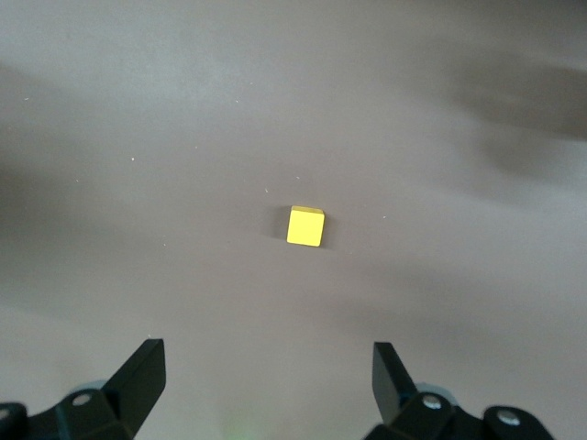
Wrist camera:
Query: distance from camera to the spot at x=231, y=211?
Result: 57.5 centimetres
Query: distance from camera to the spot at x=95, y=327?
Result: 62.7 centimetres
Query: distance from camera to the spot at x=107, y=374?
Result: 64.4 centimetres
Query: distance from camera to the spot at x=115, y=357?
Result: 63.7 centimetres
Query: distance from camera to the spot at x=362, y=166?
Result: 55.2 centimetres
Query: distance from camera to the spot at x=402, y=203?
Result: 56.0 centimetres
